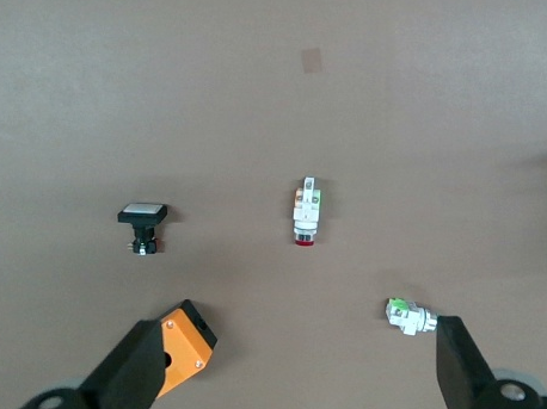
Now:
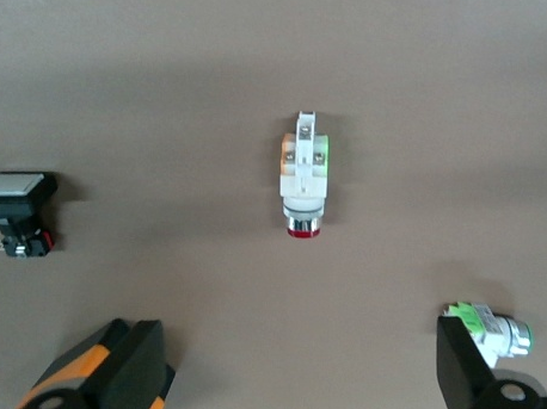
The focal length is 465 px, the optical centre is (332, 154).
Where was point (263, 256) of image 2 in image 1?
[279, 261]
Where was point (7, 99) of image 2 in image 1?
[150, 162]
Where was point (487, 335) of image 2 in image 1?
[409, 314]
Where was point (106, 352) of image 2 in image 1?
[184, 313]
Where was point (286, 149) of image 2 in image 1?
[297, 194]
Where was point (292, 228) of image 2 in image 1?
[298, 239]
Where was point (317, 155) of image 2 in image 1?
[314, 198]
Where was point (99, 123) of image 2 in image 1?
[197, 177]
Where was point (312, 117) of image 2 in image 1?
[312, 179]
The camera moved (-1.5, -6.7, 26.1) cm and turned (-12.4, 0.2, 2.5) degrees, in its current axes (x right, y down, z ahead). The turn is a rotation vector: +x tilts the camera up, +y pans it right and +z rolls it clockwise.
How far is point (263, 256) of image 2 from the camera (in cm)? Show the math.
Match in image 1: (279, 261)
Lens distortion: small
Without the rotation = (279, 261) rotated by (12.4, -0.2, -2.5) degrees = (281, 161)
Parallax in y = 161 - 256 = -95 px
Pixels from centre = 161 - 154 = 7 px
Depth = (focal length * move down - pixels from centre * move ahead) / parallax = (465 * (-6.7) - 7 * 26.1) / (-95) = (-3115.5 - 182.7) / (-95) = -3298.2 / (-95) = 34.7 cm
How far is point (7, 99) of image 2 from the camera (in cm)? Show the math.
Match in image 1: (150, 162)
Lens distortion: small
Without the rotation = (150, 162) rotated by (12.4, -0.2, -2.5) degrees = (143, 68)
Parallax in x = 143 - 7 = 136 px
Pixels from centre = 143 - 332 = -189 px
Depth = (focal length * move right - pixels from centre * move ahead) / parallax = (465 * (-1.5) - (-189) * 26.1) / 136 = (-697.5 - (-4932.9)) / 136 = 4235.4 / 136 = 31.1 cm
